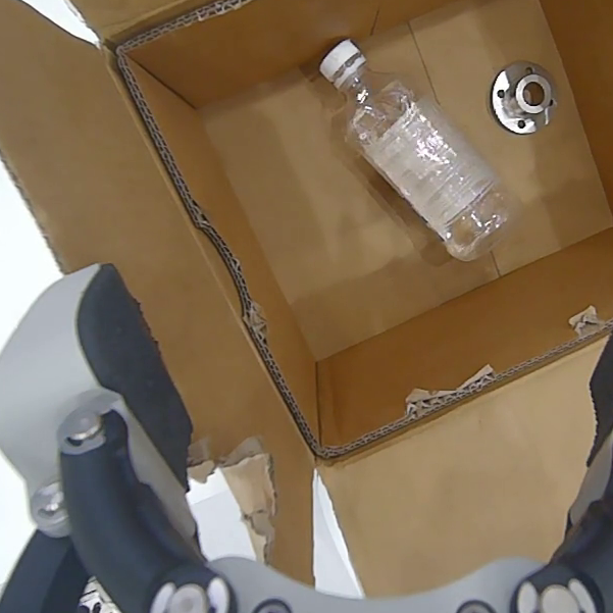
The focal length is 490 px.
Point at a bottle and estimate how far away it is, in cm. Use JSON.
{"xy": [399, 129], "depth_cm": 35.3}
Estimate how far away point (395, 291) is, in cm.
41.3
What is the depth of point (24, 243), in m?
0.37
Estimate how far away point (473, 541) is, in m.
0.25
